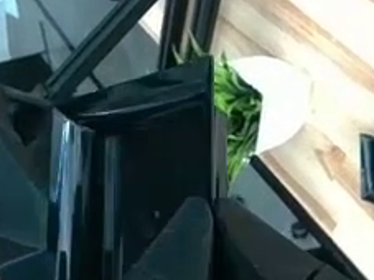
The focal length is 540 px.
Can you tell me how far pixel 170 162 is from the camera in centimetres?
13.9

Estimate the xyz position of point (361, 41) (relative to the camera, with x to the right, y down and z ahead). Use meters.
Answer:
(0.142, -0.080, 0.438)

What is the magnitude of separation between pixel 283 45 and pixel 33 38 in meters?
3.70

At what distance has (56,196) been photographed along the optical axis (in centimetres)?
14.6

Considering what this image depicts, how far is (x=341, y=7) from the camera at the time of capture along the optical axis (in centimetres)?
44.4

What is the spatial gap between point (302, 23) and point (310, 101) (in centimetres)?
7.3

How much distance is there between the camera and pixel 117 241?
0.14m

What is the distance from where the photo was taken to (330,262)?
0.56 metres

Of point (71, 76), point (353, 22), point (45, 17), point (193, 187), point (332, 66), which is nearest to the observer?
point (193, 187)

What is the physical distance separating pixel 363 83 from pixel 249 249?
1.306 feet

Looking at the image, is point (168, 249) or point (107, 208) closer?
point (168, 249)

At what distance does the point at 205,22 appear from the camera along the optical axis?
596mm

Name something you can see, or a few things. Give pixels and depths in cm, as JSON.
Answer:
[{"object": "dish", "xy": [117, 198], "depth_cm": 14.4}]

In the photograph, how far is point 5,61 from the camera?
384.4 cm

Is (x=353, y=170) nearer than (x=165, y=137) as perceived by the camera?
No

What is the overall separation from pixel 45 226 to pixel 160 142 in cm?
3.9

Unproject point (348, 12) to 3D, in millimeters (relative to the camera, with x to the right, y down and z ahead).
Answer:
(132, -105, 441)

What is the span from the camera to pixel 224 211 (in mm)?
98
